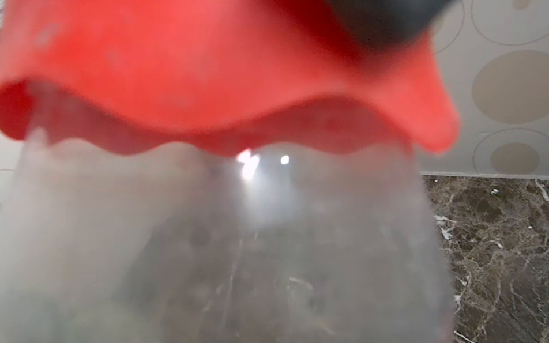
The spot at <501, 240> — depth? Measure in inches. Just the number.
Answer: 21.0
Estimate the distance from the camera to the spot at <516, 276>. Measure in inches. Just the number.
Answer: 19.4
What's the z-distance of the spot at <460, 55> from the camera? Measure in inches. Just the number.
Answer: 24.1
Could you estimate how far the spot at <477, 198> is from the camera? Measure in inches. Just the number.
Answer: 23.5
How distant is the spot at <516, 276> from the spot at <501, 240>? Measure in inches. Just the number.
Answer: 2.0
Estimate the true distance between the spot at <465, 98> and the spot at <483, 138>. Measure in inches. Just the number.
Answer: 2.8
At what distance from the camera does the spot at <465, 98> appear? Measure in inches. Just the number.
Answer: 25.4
